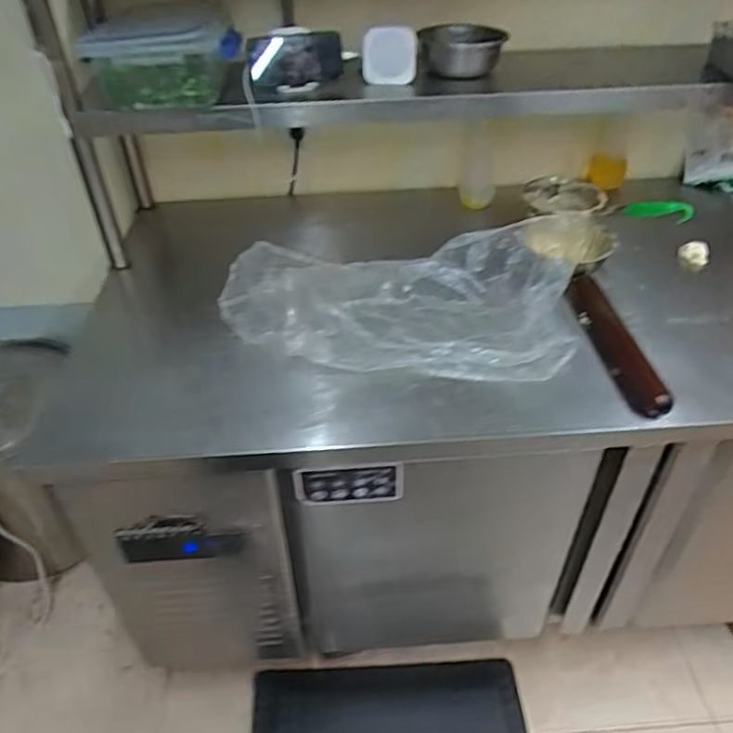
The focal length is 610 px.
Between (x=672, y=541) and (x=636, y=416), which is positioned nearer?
(x=636, y=416)

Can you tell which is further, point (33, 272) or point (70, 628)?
point (70, 628)

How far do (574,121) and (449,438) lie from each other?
0.738 metres

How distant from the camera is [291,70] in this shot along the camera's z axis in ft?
3.721

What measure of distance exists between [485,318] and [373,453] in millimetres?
343

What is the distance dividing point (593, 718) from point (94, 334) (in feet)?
4.658

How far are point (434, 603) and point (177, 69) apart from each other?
3.557 feet

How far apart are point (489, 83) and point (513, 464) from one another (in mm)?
712

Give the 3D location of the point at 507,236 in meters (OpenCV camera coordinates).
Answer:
(0.245, -0.226, 1.061)

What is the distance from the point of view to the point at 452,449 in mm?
865

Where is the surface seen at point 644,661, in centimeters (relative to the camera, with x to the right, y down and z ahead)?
(65.6, 69.5, 144.9)

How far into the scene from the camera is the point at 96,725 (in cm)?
138.9

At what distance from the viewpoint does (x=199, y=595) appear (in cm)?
109.4

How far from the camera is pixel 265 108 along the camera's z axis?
3.635 ft

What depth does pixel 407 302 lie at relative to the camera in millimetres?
1038

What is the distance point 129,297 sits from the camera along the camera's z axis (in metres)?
1.340

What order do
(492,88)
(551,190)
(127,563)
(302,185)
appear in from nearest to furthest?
(127,563), (492,88), (551,190), (302,185)

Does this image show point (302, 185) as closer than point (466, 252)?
No

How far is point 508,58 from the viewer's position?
1.116 meters

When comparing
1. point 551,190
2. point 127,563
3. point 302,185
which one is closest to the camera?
point 127,563

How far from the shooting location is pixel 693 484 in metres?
0.983

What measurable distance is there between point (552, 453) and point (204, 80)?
88.1 centimetres

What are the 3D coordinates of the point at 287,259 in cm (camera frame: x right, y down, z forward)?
(-15.2, -20.5, 117.4)
